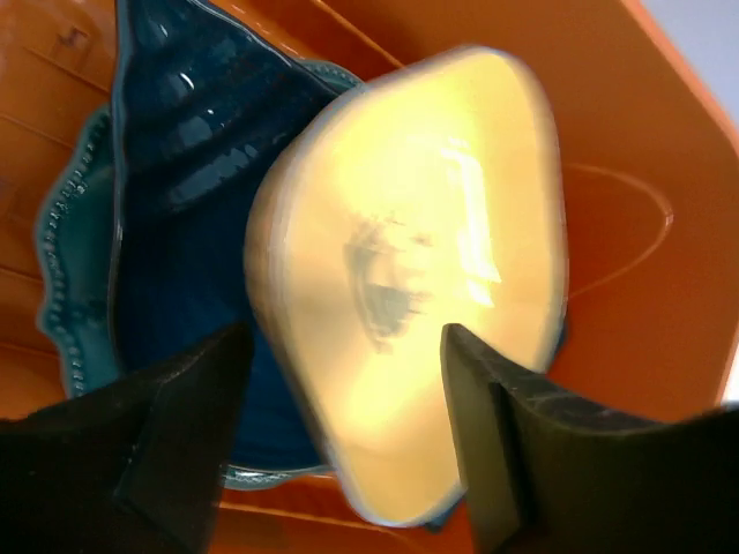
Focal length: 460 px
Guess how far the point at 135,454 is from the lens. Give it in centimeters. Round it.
Approximately 8 centimeters.
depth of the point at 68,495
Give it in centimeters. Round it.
I'd estimate 6 centimeters.
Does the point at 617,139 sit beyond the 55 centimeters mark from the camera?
nope
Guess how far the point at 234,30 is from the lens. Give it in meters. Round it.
Approximately 0.16 meters.
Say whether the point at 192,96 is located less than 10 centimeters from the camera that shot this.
nope
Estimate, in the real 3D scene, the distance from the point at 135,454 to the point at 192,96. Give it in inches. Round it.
Estimated: 5 inches.
